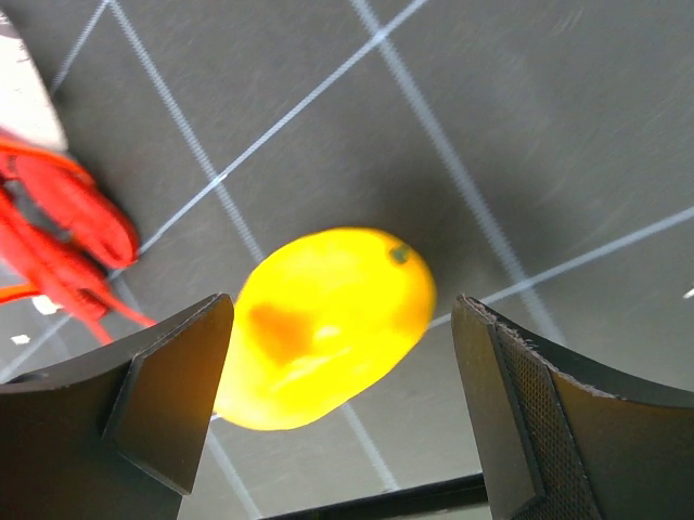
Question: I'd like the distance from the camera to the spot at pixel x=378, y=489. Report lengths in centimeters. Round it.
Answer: 22 cm or so.

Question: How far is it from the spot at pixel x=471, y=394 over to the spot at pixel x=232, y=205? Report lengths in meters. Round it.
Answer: ~0.14 m

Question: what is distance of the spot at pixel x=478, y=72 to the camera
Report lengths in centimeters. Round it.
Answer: It's roughly 15 cm from the lens.

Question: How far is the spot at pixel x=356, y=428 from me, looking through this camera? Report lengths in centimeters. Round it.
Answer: 21 cm.

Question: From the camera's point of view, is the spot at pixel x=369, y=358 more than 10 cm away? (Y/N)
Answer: Y

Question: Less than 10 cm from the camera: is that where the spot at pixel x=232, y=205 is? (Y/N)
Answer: N

